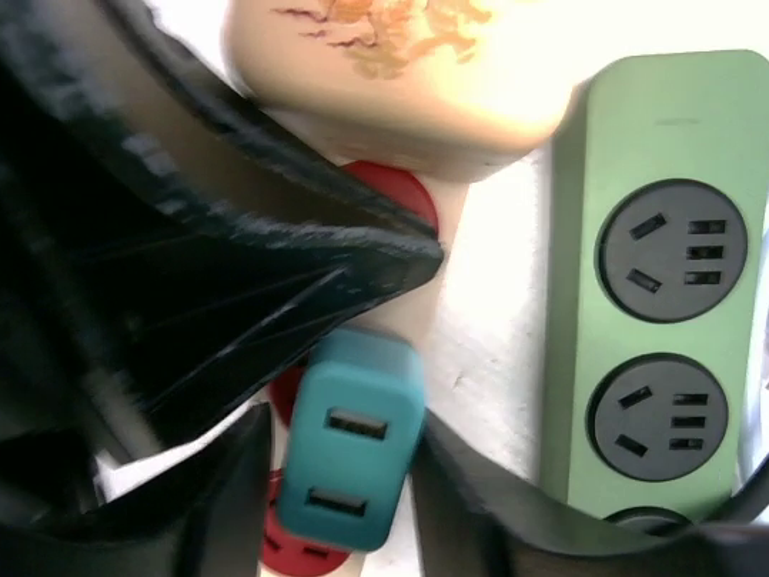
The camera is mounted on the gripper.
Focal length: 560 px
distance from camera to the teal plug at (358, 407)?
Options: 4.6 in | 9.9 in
4.6 in
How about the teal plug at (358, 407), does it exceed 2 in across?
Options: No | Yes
No
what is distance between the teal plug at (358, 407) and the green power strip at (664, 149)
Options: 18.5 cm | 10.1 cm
10.1 cm
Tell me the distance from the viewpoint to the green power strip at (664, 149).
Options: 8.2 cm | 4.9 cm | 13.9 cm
13.9 cm
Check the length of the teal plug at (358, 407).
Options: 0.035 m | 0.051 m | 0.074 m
0.051 m
